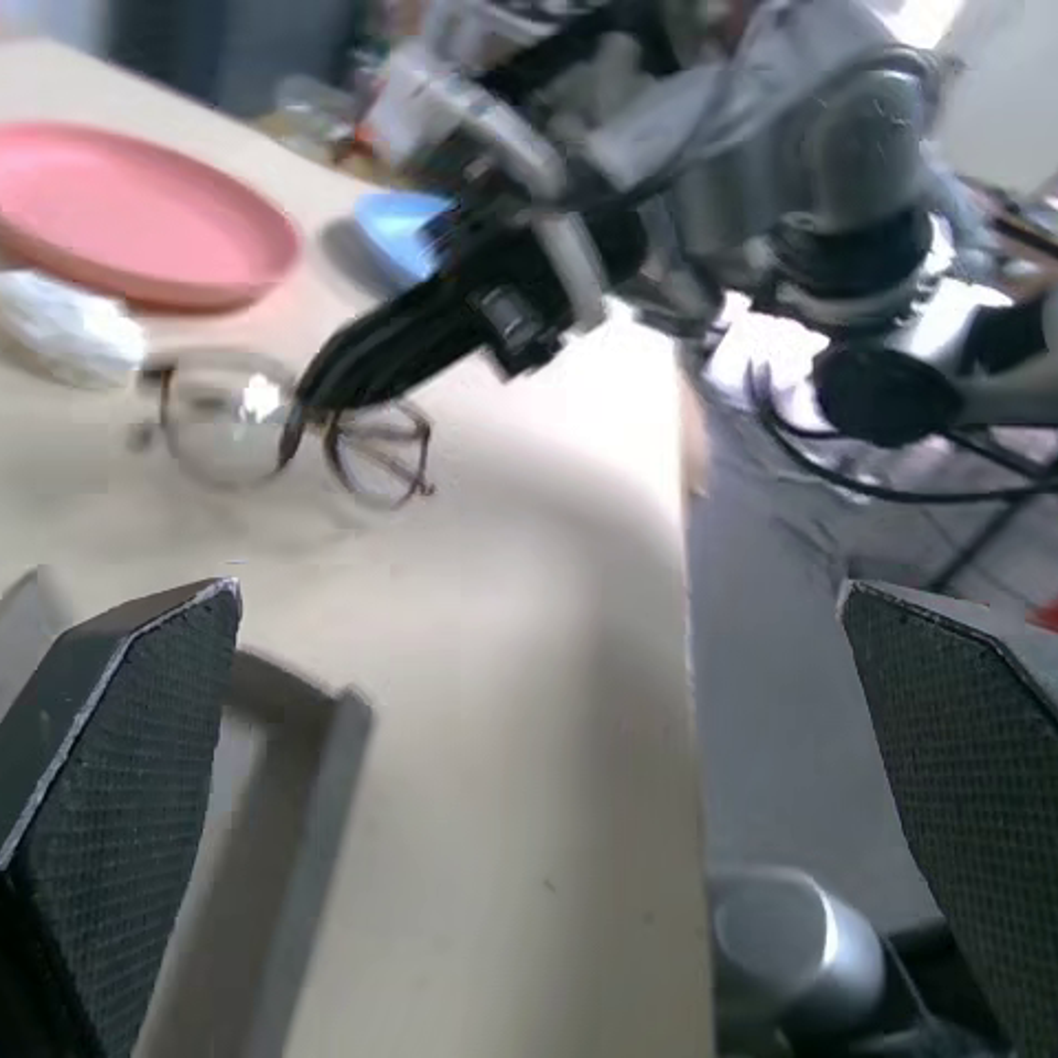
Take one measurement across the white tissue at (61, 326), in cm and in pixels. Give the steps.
Physical size ≈ 3.9 cm
Opposite edges: (46, 371), (75, 288)
Size in pixels = √((75 - 46)² + (371 - 288)²) = 88 px
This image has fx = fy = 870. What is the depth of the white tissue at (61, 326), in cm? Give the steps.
Depth = focal length × physical size / size in pixels = 870 × 3.9 / 88 = 38.6 cm
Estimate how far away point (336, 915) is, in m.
0.243
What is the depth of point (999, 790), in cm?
7.3
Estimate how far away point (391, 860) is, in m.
0.263
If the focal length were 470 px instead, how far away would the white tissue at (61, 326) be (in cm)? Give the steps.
Depth = focal length × physical size / size in pixels = 470 × 3.9 / 88 = 20.8 cm
